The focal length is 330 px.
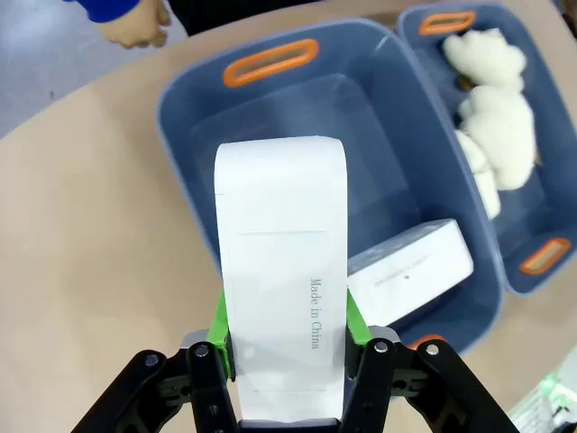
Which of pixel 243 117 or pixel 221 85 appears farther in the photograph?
pixel 243 117

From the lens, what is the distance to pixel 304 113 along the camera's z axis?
30.3 cm

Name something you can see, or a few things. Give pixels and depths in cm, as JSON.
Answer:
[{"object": "digital clock", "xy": [280, 270], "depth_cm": 11.2}]

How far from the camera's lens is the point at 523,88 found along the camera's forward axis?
0.983 feet

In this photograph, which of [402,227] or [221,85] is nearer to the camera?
[221,85]

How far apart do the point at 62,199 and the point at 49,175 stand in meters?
0.033

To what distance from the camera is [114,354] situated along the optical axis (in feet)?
0.909

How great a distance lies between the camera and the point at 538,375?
13.61 inches

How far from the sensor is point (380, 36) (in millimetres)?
233

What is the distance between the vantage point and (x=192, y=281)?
0.953 feet

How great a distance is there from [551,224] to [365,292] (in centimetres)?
29.3

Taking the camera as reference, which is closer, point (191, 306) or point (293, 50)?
point (293, 50)

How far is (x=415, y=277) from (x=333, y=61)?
0.204m

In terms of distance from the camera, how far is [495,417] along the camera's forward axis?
0.065 metres

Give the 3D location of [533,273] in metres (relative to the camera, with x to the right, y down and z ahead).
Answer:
(0.244, 0.052, 0.258)

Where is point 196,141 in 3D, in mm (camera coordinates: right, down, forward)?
(-84, -74, 286)

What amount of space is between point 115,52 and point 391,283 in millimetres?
1337

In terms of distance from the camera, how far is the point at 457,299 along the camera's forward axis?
0.281m
